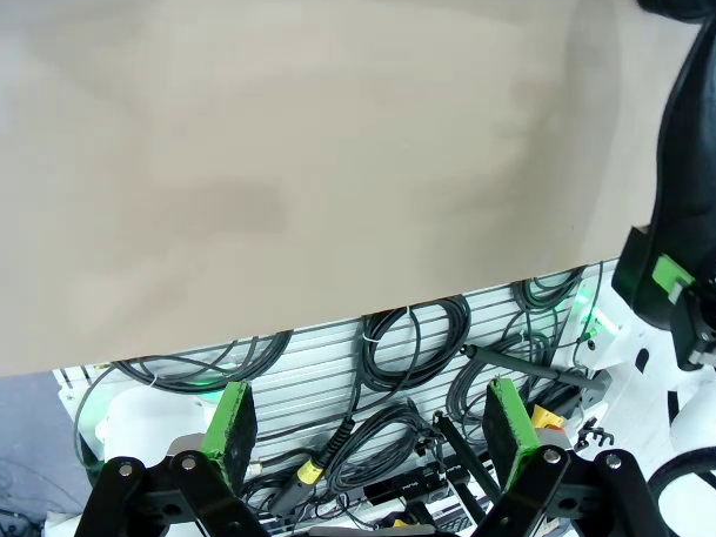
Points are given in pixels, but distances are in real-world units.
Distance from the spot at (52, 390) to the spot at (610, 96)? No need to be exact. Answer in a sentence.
Going straight from the spot at (610, 96) to the spot at (52, 390) covers 1.69 m.
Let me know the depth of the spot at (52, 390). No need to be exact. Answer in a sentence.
The spot at (52, 390) lies at roughly 1.18 m from the camera.
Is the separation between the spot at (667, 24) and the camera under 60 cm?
yes
